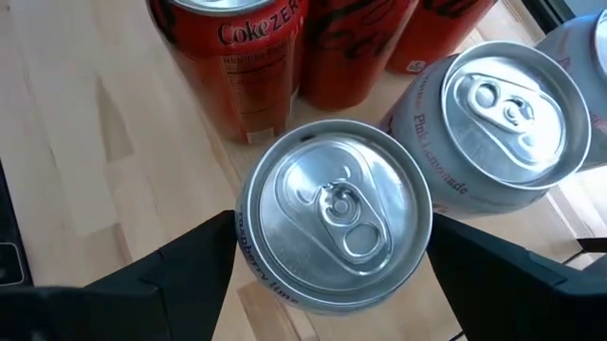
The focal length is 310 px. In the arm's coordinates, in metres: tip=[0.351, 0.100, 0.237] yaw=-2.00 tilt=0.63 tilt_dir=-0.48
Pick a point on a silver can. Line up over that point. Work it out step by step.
Silver can: at (334, 215)
Spot straight below the gripper: (339, 222)
Gap right in the picture ≈ -0.004 m
Gap up in the picture ≈ 0.000 m
Picture right, in the arm's axes = (cos(yaw), sin(yaw)) = (cos(-2.00), sin(-2.00)) = (-0.416, -0.909)
Picture up, in the arm's axes = (-sin(yaw), cos(yaw)) = (0.909, -0.416)
Move = gap right × picture right + gap up × picture up = -0.004 × (-0.416, -0.909) + 0.000 × (0.909, -0.416) = (0.002, 0.004) m
Target = tip + move = (0.351, 0.100) + (0.002, 0.004) = (0.353, 0.104) m
Length of the move = √(0.002² + 0.004²) = 0.004 m
Lined up before moving (within 0.02 m)? 0.004 < 0.02, so yes
